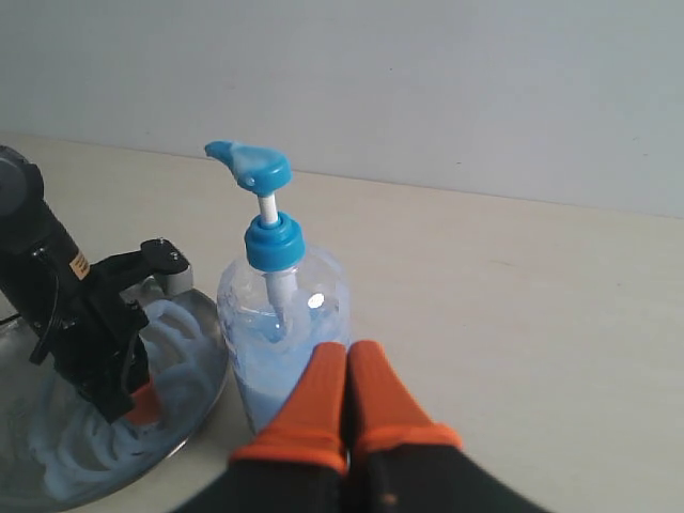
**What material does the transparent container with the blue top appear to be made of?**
Clear plastic

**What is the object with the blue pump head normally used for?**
Dispensing liquid or gel

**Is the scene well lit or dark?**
Well lit

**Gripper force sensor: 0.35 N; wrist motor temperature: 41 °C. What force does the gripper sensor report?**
0.35 N

**Find the distance between the bottle seen at <280, 332> and the camera. [metres] Roughly is fine. Leave out the unit.**
0.32

